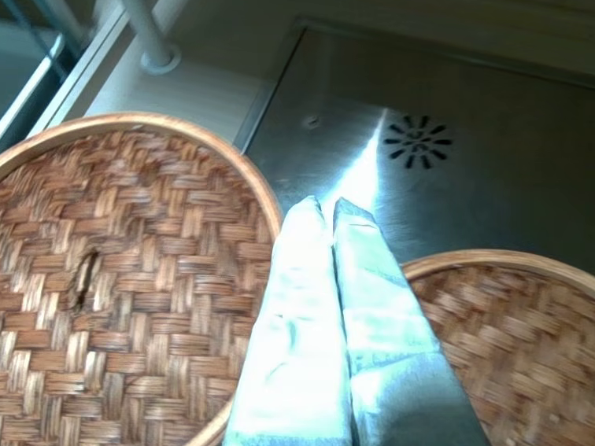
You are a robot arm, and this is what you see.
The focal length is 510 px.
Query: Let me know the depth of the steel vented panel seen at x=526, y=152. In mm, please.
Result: 609
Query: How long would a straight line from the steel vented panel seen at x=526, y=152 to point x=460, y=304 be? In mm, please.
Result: 306
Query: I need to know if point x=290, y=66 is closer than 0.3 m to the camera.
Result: No.
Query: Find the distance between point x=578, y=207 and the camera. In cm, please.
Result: 57.4
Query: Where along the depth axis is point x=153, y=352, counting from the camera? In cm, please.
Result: 31.7
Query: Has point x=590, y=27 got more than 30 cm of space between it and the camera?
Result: Yes.
